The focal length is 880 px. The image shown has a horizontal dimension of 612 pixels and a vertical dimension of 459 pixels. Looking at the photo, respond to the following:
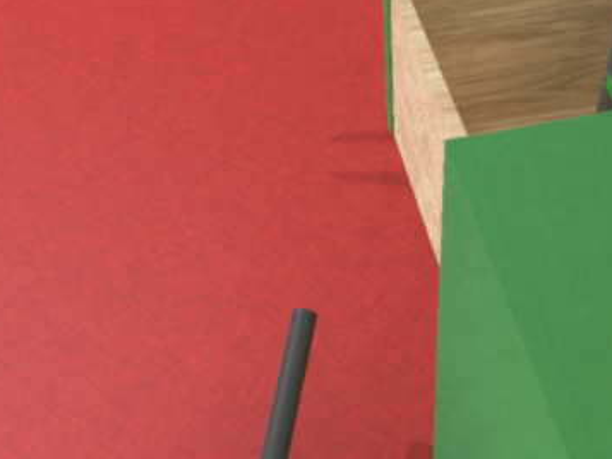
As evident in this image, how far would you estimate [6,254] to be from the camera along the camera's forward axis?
3.348 feet

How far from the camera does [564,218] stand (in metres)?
0.340

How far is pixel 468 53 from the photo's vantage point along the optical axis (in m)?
0.550

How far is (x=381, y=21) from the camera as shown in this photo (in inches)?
48.06

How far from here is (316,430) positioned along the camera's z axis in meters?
0.847

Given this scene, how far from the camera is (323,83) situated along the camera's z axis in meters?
1.151

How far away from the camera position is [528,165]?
1.179ft
